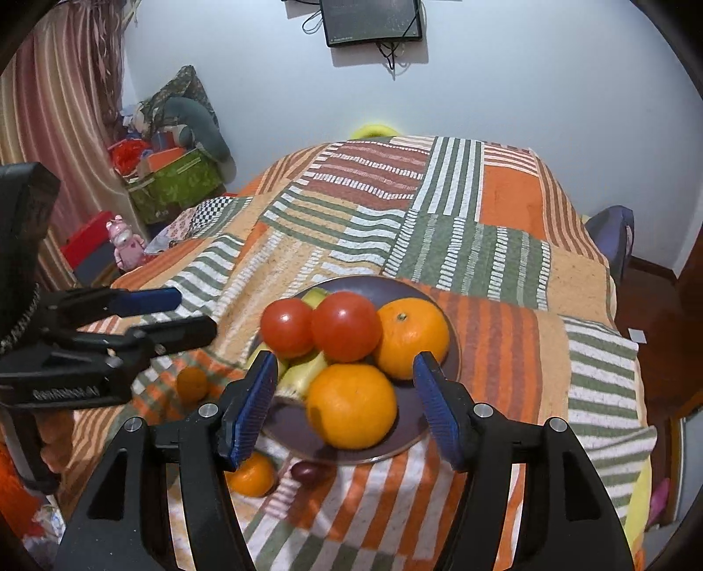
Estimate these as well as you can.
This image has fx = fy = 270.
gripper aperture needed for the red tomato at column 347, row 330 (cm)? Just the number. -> 4.6
